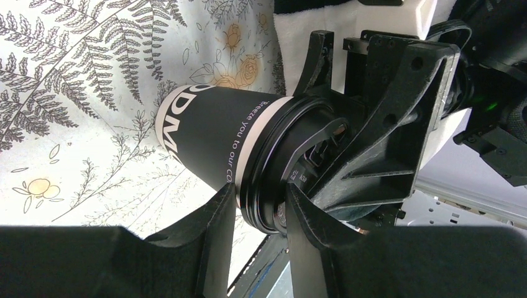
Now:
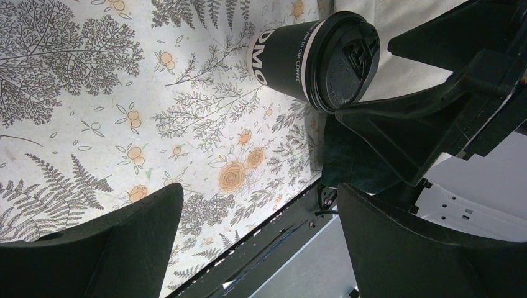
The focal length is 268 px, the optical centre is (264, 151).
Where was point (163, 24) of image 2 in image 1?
[14, 143]
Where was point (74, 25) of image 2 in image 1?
out of view
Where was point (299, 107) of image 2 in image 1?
hidden
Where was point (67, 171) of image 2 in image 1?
out of view
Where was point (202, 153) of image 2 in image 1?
hidden
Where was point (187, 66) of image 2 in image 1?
[83, 179]
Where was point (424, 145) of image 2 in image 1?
moved
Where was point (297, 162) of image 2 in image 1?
hidden
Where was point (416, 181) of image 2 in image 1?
moved
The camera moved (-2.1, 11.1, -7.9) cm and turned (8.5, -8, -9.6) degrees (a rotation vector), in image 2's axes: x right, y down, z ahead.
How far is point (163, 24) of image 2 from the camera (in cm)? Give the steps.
In image 1: (14, 143)
Lens distortion: small
Without the rotation = (14, 143) rotated by (-8.5, 8, 9.6) degrees = (78, 147)
Parallax in y = 147 - 24 = 123 px
Pixels from centre = 147 - 151 = -4 px
Depth = (focal length * move down - pixels from centre * move ahead) / parallax = (268 * 11.1 - (-4) * (-7.9)) / 123 = (2974.8 - 31.6) / 123 = 2943.2 / 123 = 23.9 cm
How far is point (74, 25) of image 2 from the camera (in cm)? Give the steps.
In image 1: out of view, so can't triangulate
Estimated depth ≈ 19.7 cm
